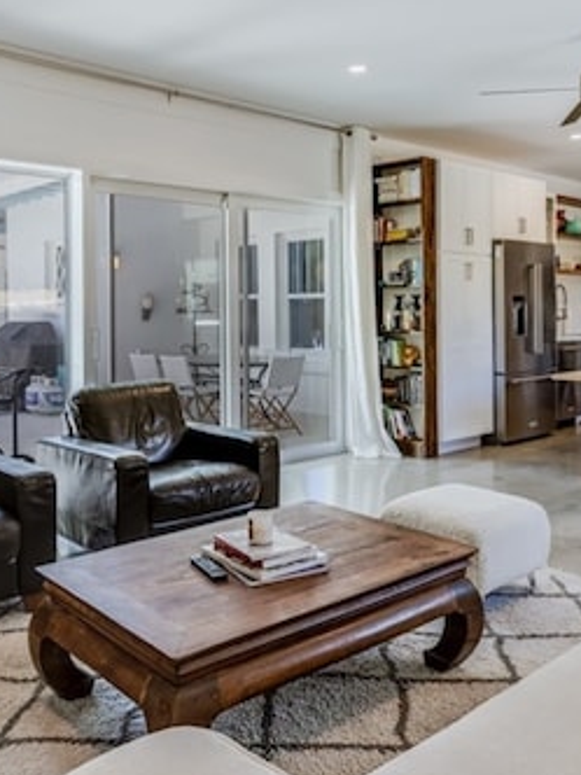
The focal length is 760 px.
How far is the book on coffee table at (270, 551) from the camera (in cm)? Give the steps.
Endpoints: (211, 547), (323, 555)
True span ≈ 34.8 cm
Span in pixels = sqrt((323 - 211)^2 + (555 - 547)^2) = 112 px
Distance = focal length * true span / span in pixels = 760 * 34.8 / 112 = 236.1 cm
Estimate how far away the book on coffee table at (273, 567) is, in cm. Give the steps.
Endpoints: (210, 559), (328, 560)
True span ≈ 36.2 cm
Span in pixels = sqrt((328 - 210)^2 + (560 - 559)^2) = 118 px
Distance = focal length * true span / span in pixels = 760 * 36.2 / 118 = 233.2 cm
